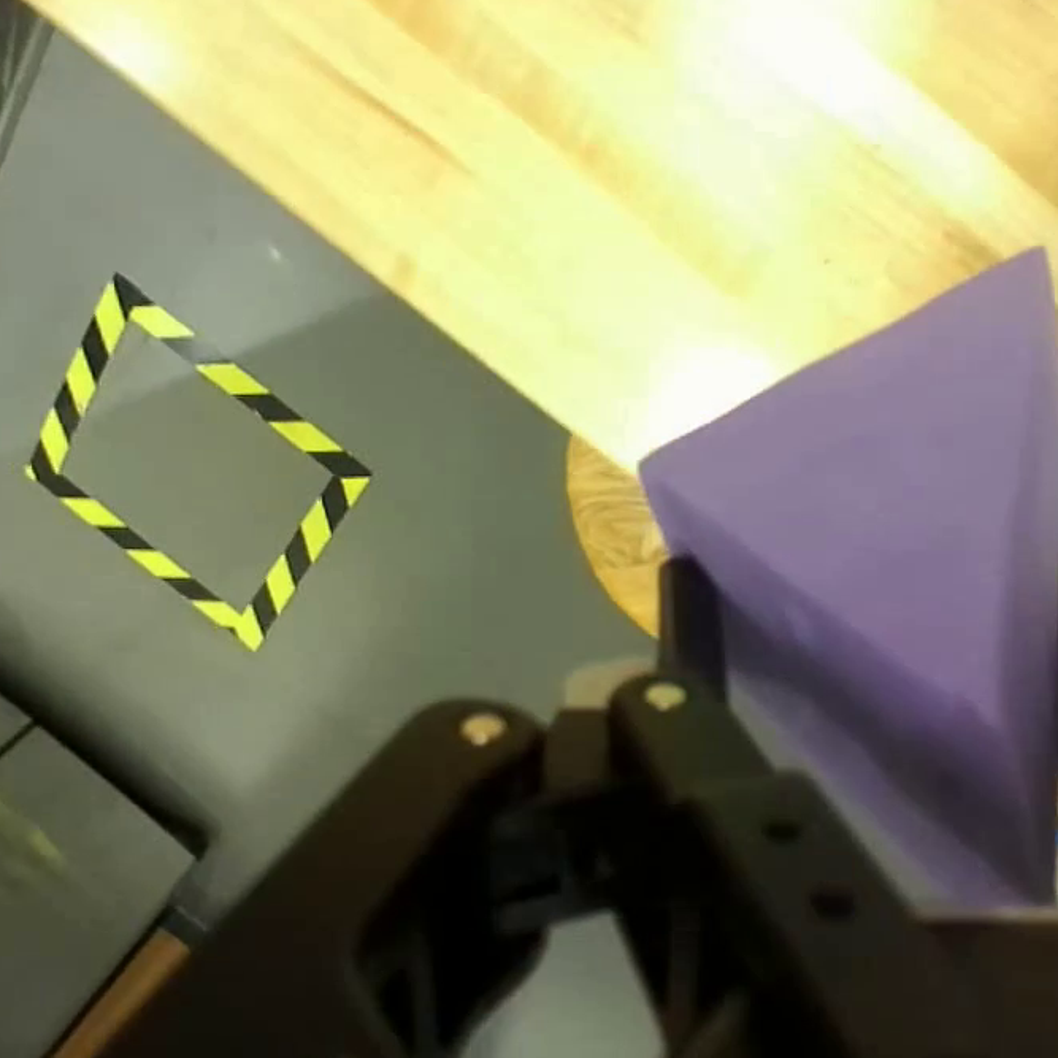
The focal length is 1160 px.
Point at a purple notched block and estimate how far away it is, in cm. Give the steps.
Pixel: (868, 498)
Edge pixels: (836, 355), (1054, 853)
Apparent size = sqrt((1054 - 836)**2 + (853 - 355)**2) = 544 px
Actual size ~ 7.6 cm
Distance = focal length * actual size / apparent size = 1160 * 7.6 / 544 = 16.2 cm
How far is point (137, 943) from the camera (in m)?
2.06
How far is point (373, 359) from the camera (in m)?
1.68
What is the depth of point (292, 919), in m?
0.09
